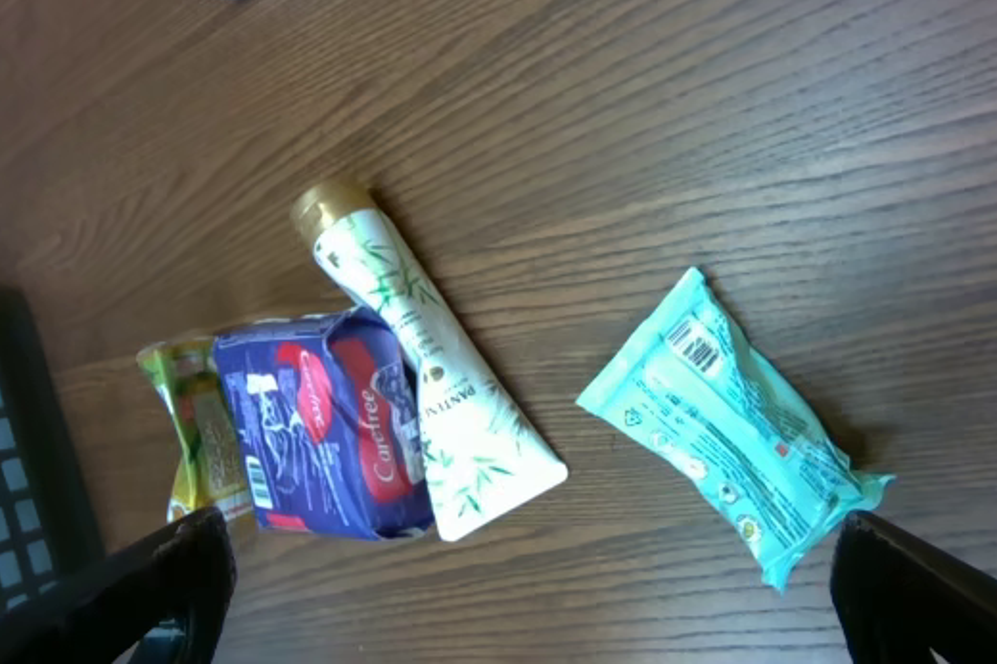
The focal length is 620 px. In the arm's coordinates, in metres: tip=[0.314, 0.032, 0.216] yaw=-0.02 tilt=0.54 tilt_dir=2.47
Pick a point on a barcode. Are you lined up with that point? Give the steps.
Barcode: pixel (693, 348)
Where the gripper would land: (728, 350)
Gap right in the image ≈ -0.016 m
Gap up in the image ≈ 0.000 m
Image right, in the arm's axes = (cos(yaw), sin(yaw)) = (cos(-0.02), sin(-0.02)) = (1.000, -0.020)
Image up, in the arm's axes = (-sin(yaw), cos(yaw)) = (0.020, 1.000)
Move = gap right * image right + gap up * image up = -0.016 * (1.000, -0.020) + 0.000 * (0.020, 1.000) = (-0.016, 0.000) m
Target = tip + move = (0.314, 0.032) + (-0.016, 0.000) = (0.298, 0.032) m
Length of the move = sqrt((-0.016)^2 + 0.000^2) = 0.016 m
Lined up (within 0.02 m)? 0.016 < 0.02, so yes
